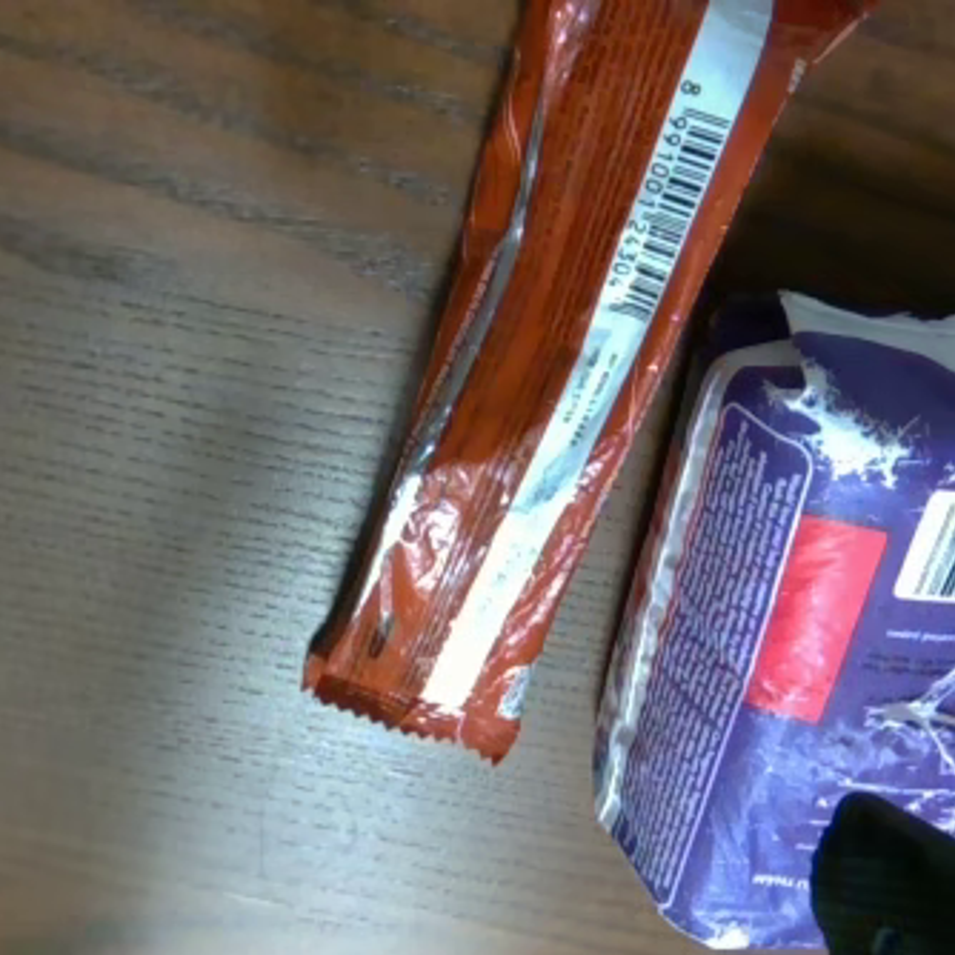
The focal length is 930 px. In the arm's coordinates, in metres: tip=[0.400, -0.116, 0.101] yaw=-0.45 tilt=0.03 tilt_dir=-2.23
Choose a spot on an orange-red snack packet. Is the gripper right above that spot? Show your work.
Orange-red snack packet: at (650, 84)
Going straight down, the gripper lands at: (368, 421)
Gap right in the image ~ 0.041 m
Gap up in the image ~ 0.067 m
Image right, in the arm's axes = (cos(yaw), sin(yaw)) = (cos(-0.45), sin(-0.45)) = (0.900, -0.435)
Image up, in the arm's axes = (-sin(yaw), cos(yaw)) = (0.435, 0.900)
Move = gap right * image right + gap up * image up = 0.041 * (0.900, -0.435) + 0.067 * (0.435, 0.900) = (0.066, 0.042) m
New position = tip + move = (0.400, -0.116) + (0.066, 0.042) = (0.466, -0.074) m
Length of the move = sqrt(0.066**2 + 0.042**2) = 0.078 m
Lined up (within 0.02 m)? 0.078 >= 0.02, so no
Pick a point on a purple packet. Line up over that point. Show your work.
Purple packet: at (947, 627)
Going straight down, the gripper lands at: (368, 421)
Gap right in the image ~ 0.093 m
Gap up in the image ~ -0.009 m
Image right, in the arm's axes = (cos(yaw), sin(yaw)) = (cos(-0.45), sin(-0.45)) = (0.900, -0.435)
Image up, in the arm's axes = (-sin(yaw), cos(yaw)) = (0.435, 0.900)
Move = gap right * image right + gap up * image up = 0.093 * (0.900, -0.435) + (-0.009) * (0.435, 0.900) = (0.080, -0.049) m
New position = tip + move = (0.400, -0.116) + (0.080, -0.049) = (0.480, -0.165) m
Length of the move = sqrt(0.080**2 + (-0.049)**2) = 0.094 m
Already lined up (within 0.02 m)? 0.094 >= 0.02, so no
